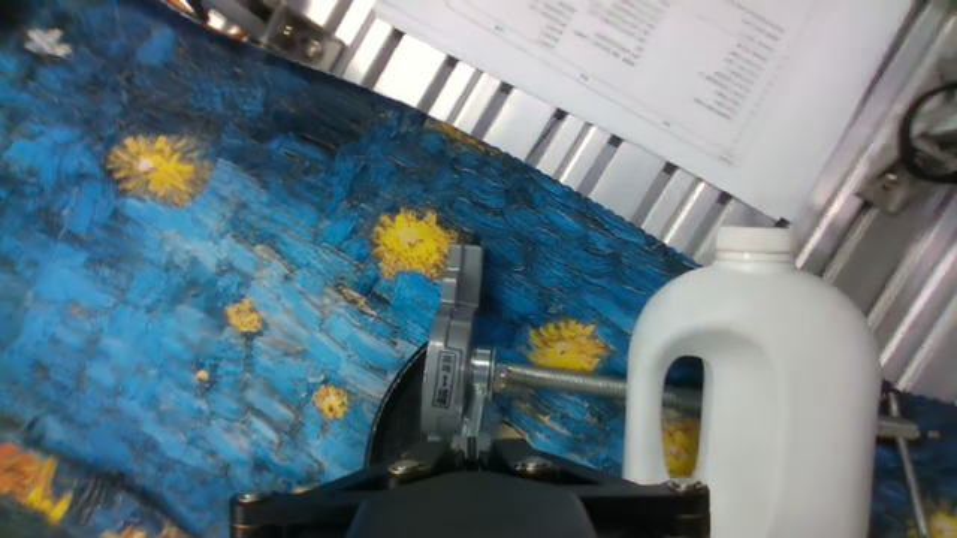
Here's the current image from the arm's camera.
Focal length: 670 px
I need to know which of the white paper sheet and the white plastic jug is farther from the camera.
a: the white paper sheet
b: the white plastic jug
a
